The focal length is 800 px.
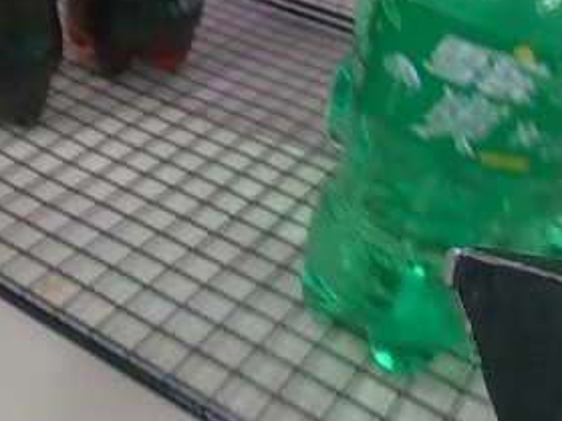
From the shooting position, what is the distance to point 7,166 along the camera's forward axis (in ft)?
0.94

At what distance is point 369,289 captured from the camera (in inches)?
9.09

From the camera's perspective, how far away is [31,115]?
0.32m

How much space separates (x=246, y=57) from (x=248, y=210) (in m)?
0.13

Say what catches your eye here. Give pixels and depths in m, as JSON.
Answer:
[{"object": "green bottles", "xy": [486, 81], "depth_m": 0.179}]

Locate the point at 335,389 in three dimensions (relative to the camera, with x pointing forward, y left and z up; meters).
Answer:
(0.230, -0.014, -0.049)

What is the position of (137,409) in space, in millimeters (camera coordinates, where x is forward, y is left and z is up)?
(207, 37, -52)

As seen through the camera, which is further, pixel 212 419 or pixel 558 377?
pixel 212 419

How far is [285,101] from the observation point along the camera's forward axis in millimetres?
379

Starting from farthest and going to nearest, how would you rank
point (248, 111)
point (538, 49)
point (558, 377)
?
point (248, 111)
point (538, 49)
point (558, 377)

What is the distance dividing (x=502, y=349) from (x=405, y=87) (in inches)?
3.99

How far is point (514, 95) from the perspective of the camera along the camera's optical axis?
0.18 metres

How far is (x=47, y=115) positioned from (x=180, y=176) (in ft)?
0.22

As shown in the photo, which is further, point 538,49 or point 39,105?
point 39,105

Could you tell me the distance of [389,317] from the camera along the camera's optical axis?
0.759 feet

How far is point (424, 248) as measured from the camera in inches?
8.48

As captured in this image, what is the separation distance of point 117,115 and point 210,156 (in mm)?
45

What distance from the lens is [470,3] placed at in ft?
0.57
